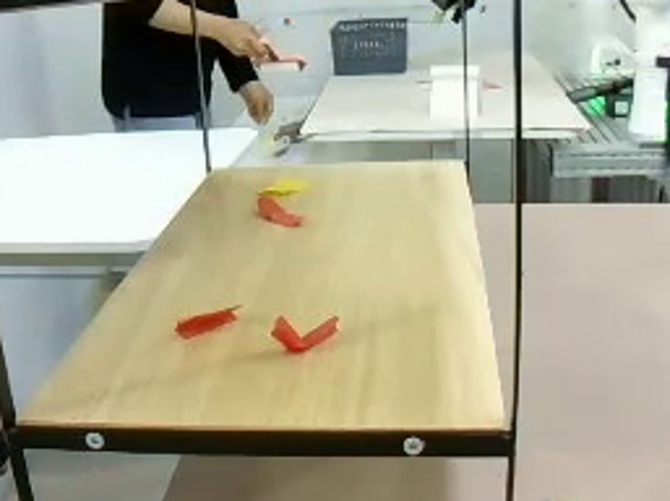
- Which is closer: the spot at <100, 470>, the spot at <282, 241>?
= spot at <282, 241>
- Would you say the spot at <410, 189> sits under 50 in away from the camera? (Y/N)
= Y
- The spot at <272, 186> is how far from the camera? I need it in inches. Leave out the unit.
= 26.5
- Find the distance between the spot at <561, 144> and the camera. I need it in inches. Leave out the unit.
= 76.7
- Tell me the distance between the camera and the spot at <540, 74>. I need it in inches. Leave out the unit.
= 95.7
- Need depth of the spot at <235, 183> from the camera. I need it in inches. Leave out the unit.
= 26.7
